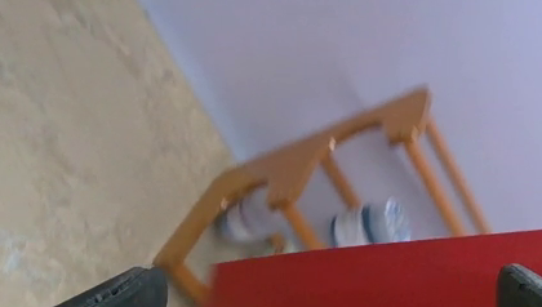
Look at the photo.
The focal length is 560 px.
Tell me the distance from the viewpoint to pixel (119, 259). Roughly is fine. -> Approx. 58 cm.
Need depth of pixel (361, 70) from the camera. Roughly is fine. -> Approx. 69 cm.
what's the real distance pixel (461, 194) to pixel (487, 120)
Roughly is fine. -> Approx. 10 cm.
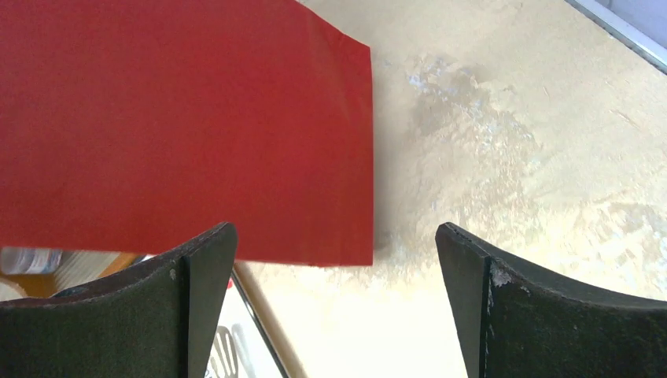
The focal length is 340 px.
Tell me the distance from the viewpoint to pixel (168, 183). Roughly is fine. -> Approx. 21 cm.
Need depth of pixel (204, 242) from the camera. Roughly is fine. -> Approx. 12 cm.
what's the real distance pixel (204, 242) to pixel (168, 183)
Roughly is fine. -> Approx. 11 cm.
